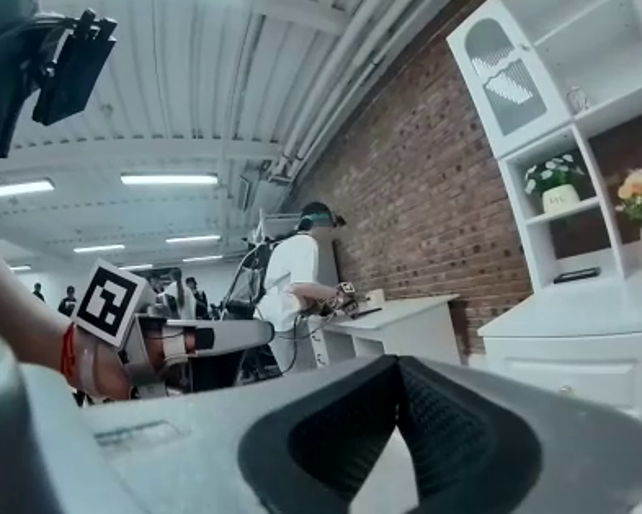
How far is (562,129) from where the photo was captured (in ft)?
1.441

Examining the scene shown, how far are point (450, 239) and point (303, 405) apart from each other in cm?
144.0

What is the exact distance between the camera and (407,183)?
1574mm

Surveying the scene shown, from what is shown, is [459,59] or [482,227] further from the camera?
[482,227]

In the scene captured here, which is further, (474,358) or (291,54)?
(291,54)

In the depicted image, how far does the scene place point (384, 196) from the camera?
1833 millimetres

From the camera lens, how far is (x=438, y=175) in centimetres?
131.0

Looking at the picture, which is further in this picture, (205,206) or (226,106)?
(205,206)

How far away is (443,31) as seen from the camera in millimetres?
1066

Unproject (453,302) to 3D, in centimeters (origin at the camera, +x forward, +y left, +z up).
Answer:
(133.0, -78.0, -29.6)

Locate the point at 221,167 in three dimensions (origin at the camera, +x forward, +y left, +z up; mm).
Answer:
(3170, 1346, 1131)

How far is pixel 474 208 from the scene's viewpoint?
1.106 metres

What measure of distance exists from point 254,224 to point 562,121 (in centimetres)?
467.5

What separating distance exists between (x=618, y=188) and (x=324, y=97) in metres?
2.253

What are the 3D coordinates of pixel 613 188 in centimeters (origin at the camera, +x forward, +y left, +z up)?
(46.1, -104.1, 23.5)

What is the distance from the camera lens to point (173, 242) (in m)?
4.615

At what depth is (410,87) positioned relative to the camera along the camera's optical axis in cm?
141.5

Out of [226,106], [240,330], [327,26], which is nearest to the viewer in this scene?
[240,330]

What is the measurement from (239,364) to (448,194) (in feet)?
4.497

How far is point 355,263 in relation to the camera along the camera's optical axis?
7.819 ft

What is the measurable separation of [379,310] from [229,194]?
370.7 centimetres

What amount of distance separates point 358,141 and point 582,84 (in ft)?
6.023

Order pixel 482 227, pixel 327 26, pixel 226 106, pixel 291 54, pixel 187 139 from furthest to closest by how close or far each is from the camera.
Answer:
pixel 187 139 > pixel 226 106 > pixel 291 54 > pixel 327 26 > pixel 482 227
